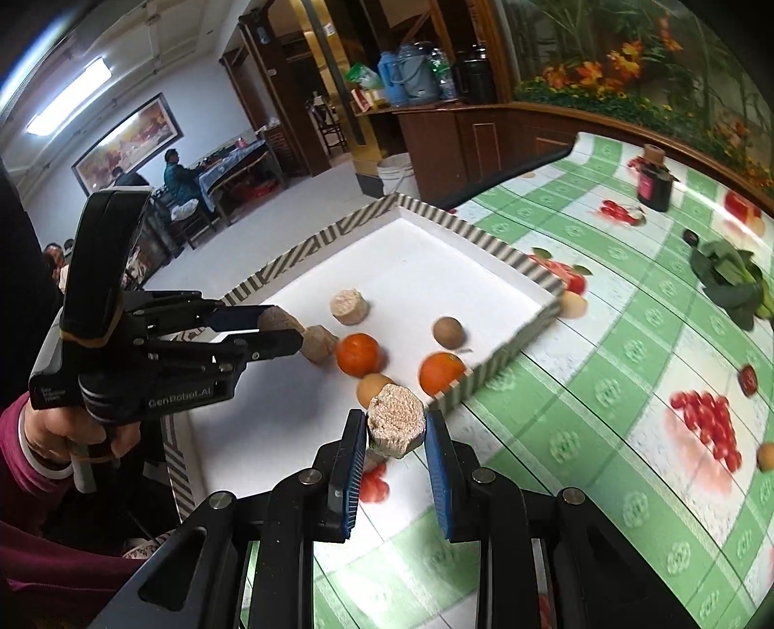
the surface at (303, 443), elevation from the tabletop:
0 cm
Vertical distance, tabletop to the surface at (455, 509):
10 cm
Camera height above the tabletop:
19 cm
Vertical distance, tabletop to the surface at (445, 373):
3 cm
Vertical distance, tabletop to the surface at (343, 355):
2 cm
